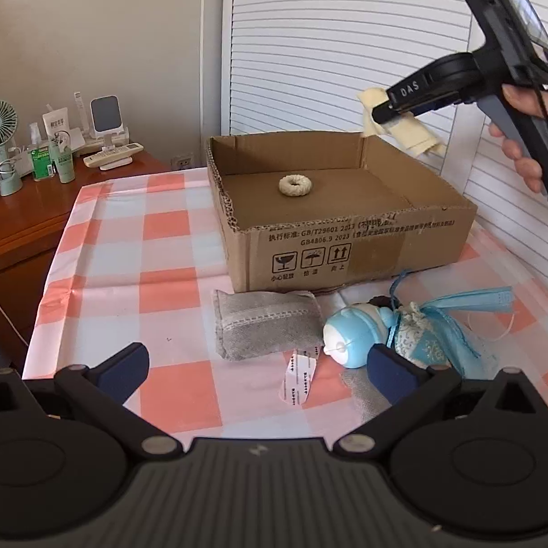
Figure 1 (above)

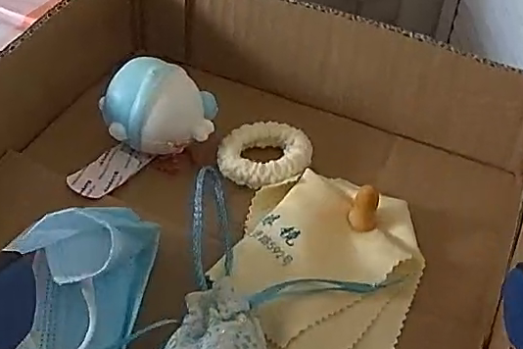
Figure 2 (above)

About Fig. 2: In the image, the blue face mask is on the left.
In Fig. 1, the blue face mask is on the right.
